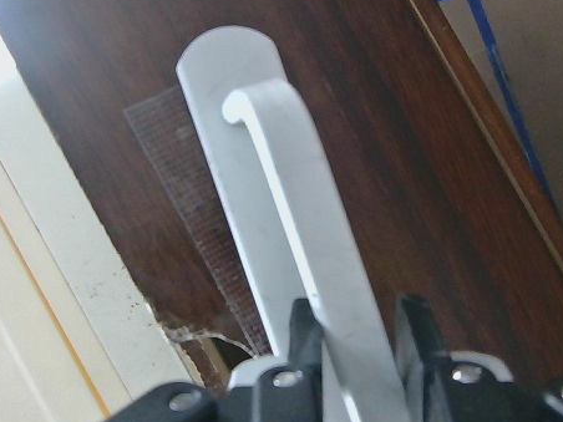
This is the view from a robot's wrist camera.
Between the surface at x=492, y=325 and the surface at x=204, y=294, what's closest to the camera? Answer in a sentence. In this photo, of the surface at x=492, y=325 and the surface at x=204, y=294, the one closer to the camera is the surface at x=204, y=294.
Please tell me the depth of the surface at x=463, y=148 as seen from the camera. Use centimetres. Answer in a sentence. The picture puts the surface at x=463, y=148 at a depth of 30.5 cm.
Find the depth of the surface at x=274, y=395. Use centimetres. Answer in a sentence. The z-distance from the camera to the surface at x=274, y=395 is 10.6 cm.
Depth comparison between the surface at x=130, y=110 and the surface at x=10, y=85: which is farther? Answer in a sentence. Of the surface at x=130, y=110 and the surface at x=10, y=85, the one farther from the camera is the surface at x=10, y=85.
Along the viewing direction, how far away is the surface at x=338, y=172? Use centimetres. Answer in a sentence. The distance between the camera and the surface at x=338, y=172 comes out to 29.6 cm.
